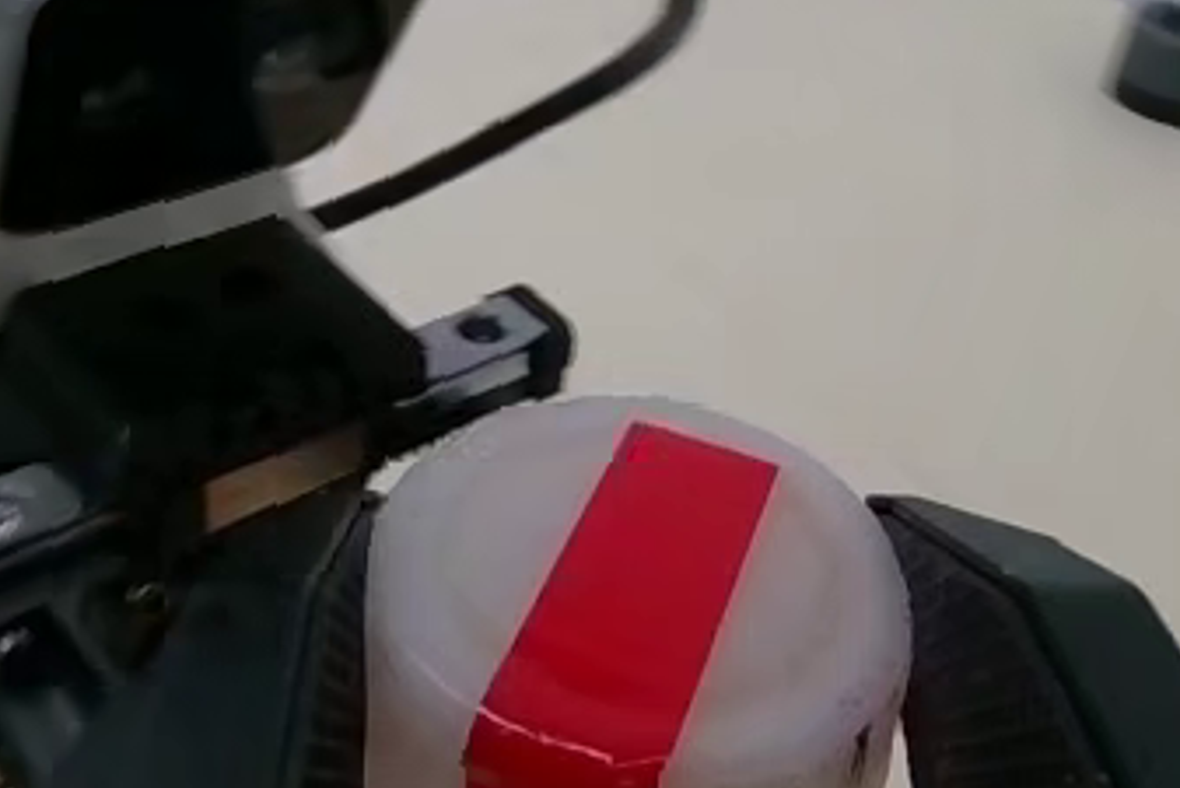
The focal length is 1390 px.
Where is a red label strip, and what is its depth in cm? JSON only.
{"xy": [590, 695], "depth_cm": 8.4}
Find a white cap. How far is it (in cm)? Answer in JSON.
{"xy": [646, 632], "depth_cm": 8.8}
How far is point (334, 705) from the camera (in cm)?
7.9
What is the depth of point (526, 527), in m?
0.095
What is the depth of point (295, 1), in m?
0.127
